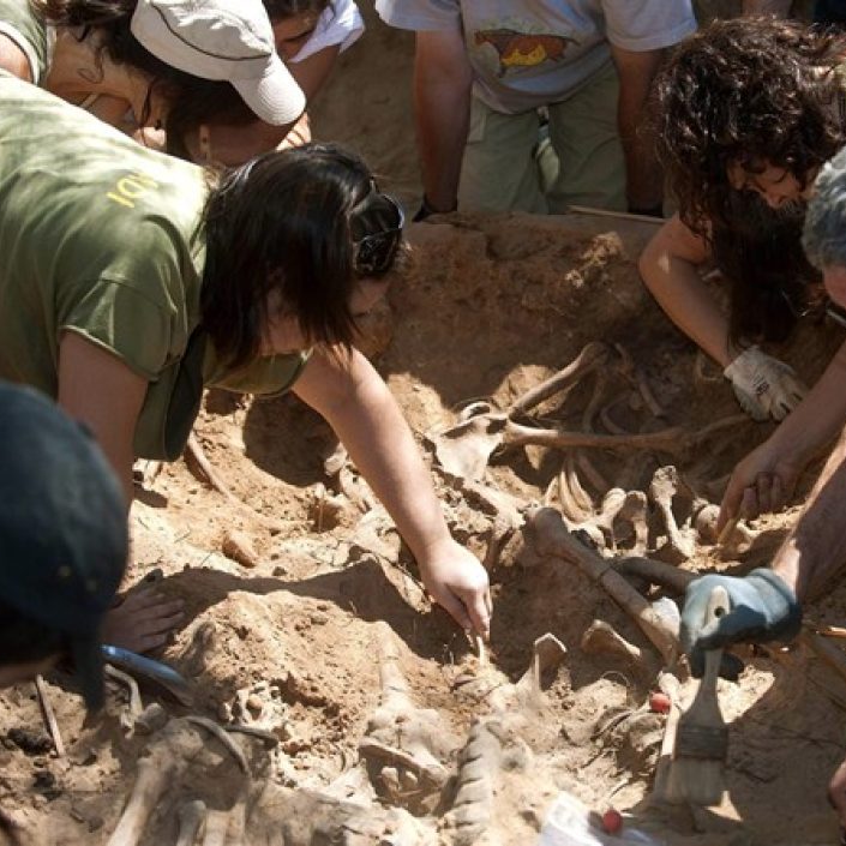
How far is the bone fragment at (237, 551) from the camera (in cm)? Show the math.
Edge pixels: (221, 537), (258, 558)
Physical span ≈ 11.4 cm
Span in the image = √((258 - 221)² + (558 - 537)²) = 43 px
Focal length ≈ 1600 px
Depth = focal length × physical span / span in the image = 1600 × 11.4 / 43 = 424.2 cm
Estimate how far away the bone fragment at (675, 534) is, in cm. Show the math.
Edge pixels: (659, 468), (684, 559)
Physical span ≈ 26.8 cm
Span in the image = √((684 - 659)² + (559 - 468)²) = 94 px
Depth = focal length × physical span / span in the image = 1600 × 26.8 / 94 = 456.2 cm
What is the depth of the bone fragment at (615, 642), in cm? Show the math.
Edge pixels: (580, 642), (651, 656)
Physical span ≈ 17.7 cm
Span in the image = √((651 - 580)² + (656 - 642)²) = 72 px
Depth = focal length × physical span / span in the image = 1600 × 17.7 / 72 = 393.3 cm
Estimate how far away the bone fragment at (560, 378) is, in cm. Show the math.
Edge pixels: (507, 412), (607, 345)
Physical span ≈ 37.8 cm
Span in the image = √((607 - 507)² + (412 - 345)²) = 120 px
Depth = focal length × physical span / span in the image = 1600 × 37.8 / 120 = 504.0 cm
